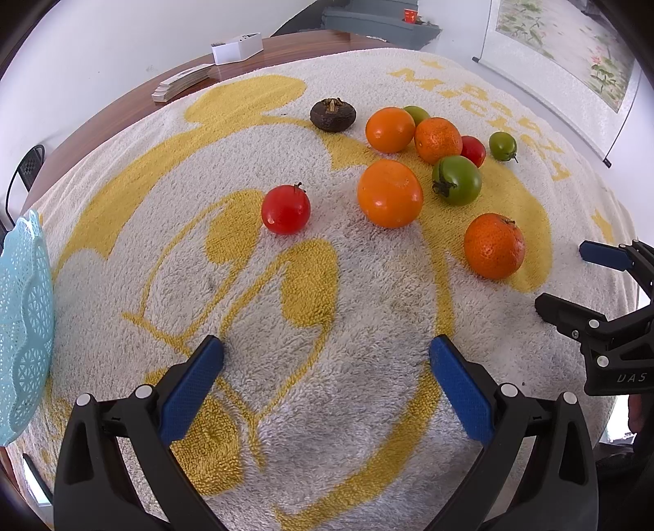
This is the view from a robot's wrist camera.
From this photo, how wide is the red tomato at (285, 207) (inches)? 1.0 inches.
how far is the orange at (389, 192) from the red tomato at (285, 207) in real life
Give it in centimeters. 5.4 centimeters.
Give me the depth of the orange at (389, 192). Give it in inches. 4.8 inches.
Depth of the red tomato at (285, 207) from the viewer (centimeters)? 12.5 centimeters.
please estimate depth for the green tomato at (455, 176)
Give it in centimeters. 13.3 centimeters.
